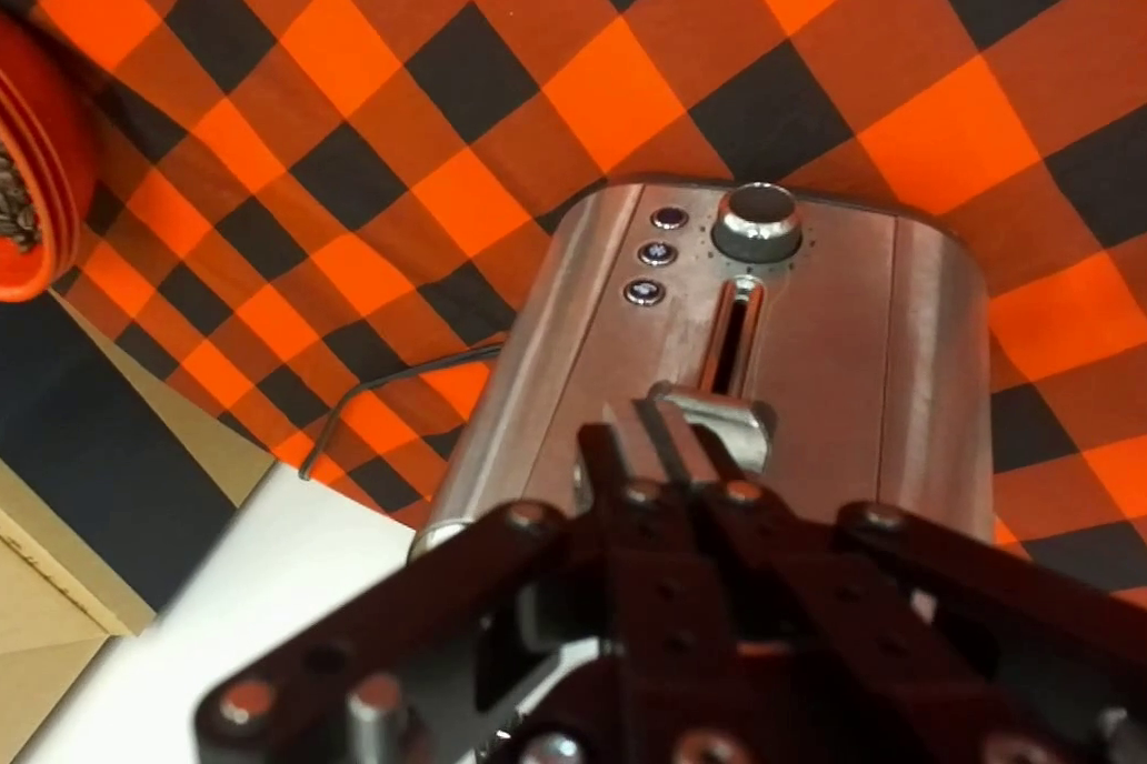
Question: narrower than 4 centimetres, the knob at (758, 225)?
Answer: Yes

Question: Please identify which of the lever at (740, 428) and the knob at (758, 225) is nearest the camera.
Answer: lever

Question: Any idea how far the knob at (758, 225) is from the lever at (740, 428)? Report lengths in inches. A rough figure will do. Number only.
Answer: 3

